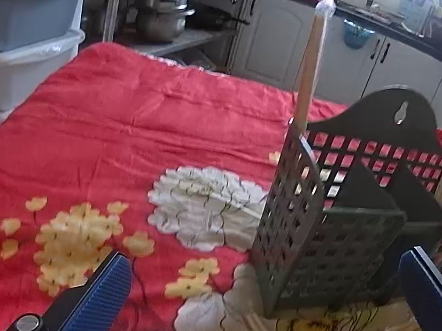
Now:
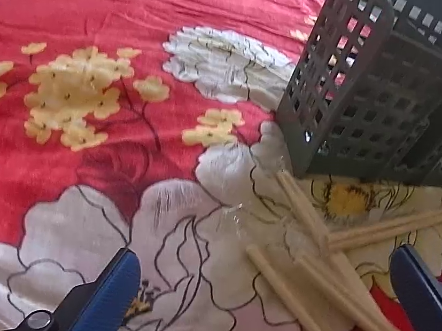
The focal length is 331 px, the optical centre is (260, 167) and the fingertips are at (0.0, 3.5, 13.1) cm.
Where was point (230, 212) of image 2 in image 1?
out of view
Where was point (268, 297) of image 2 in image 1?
out of view
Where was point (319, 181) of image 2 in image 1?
[284, 319]
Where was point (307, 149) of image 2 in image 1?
[272, 293]
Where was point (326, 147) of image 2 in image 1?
[288, 292]
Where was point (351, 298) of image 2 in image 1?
out of view
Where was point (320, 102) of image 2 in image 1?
[278, 257]
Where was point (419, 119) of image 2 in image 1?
[373, 258]
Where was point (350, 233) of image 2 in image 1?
out of view
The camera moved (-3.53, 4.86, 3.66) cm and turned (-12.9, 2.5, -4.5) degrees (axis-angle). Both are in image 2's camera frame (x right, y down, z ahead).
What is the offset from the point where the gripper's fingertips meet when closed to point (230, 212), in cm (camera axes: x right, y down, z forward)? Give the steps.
Match in image 1: out of view, so can't triangulate
Estimated depth ~ 16.2 cm
Right of the camera = (x - centre x) * depth / focal length = (230 - 260) * 16.2 / 331 = -1.5 cm
Down from the camera = (y - centre y) * depth / focal length = (212 - 167) * 16.2 / 331 = 2.2 cm
Offset = (right, down, depth) - fingertips = (-1.5, 2.2, 16.2) - (0.0, 3.5, 13.1) = (-1.5, -1.3, 3.1) cm
Is that point where the fingertips would close? no
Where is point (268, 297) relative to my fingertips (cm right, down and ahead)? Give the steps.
Match in image 1: out of view, so can't triangulate
Estimated depth ~ 14.0 cm
Right of the camera ~ 0.4 cm
Down from the camera ~ 5.9 cm
Offset = (right, down, depth) - fingertips = (0.4, 5.9, 14.0) - (0.0, 3.5, 13.1) = (0.4, 2.4, 0.9) cm
Is that point where the fingertips would close? no
